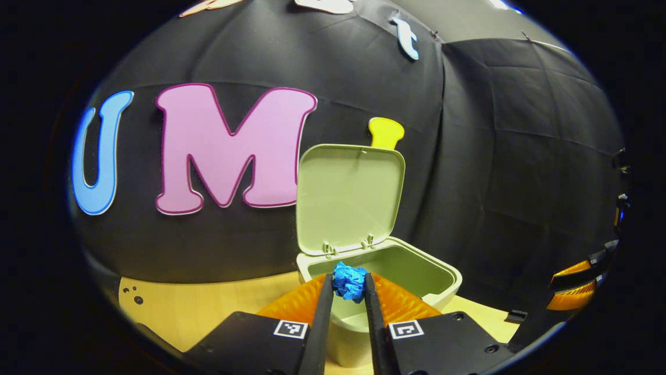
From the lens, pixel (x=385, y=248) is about 13.1 in away.
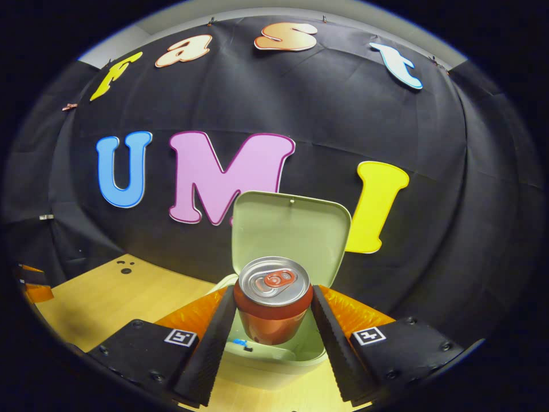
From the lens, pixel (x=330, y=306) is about 4.0 in away.
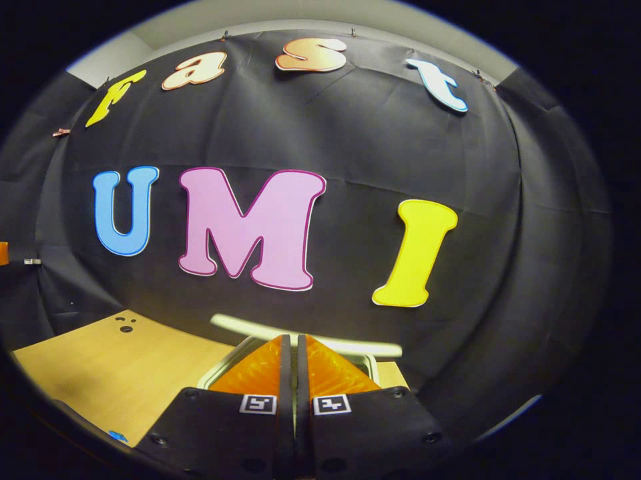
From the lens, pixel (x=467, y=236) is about 18.2 in away.
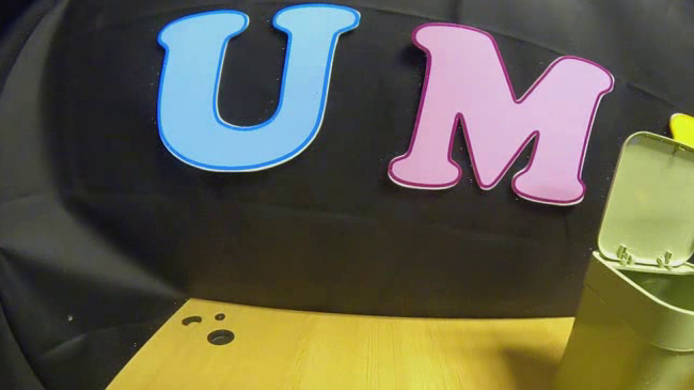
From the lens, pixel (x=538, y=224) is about 20.4 in away.
